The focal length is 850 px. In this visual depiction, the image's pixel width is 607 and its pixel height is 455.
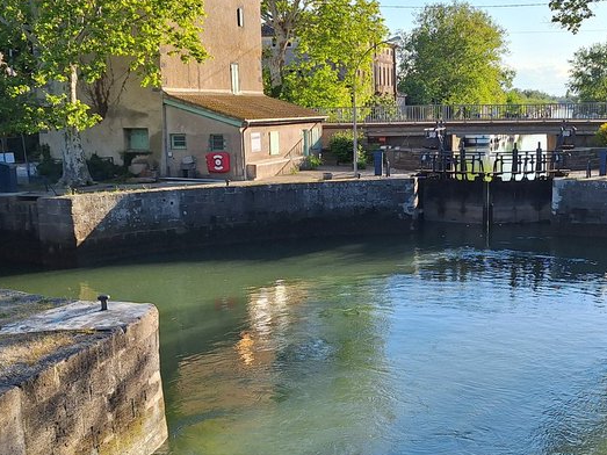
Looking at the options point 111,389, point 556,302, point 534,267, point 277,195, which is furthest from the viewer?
point 277,195

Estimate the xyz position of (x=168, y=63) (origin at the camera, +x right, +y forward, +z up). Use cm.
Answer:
(-481, 3219, 591)

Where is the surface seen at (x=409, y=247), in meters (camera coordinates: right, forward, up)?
(3.44, 27.36, -0.68)

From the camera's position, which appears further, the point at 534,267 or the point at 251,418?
the point at 534,267

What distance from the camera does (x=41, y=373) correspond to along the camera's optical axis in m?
8.53

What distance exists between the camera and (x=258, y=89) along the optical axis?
39.0 metres

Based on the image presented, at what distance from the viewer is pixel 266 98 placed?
38.9 m

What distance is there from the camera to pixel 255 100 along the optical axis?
37.0 m

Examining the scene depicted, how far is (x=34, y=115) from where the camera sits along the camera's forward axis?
86.8 ft

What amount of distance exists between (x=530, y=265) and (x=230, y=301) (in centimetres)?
906

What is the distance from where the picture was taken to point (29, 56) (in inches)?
1080

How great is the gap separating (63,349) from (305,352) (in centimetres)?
691

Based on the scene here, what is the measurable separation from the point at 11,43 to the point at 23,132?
8.88 feet

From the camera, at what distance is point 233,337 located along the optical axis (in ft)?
55.5

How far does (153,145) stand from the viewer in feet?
103

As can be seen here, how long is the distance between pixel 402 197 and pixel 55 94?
1163 centimetres

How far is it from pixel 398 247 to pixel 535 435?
54.1 ft

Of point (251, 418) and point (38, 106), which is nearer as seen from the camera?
point (251, 418)

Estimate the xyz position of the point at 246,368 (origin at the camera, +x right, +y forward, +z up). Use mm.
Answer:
(-960, 14714, -2447)

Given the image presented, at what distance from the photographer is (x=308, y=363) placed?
48.9 ft

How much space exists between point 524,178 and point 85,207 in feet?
52.9

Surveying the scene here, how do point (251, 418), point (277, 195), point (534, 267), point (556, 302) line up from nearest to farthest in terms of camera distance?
point (251, 418) < point (556, 302) < point (534, 267) < point (277, 195)
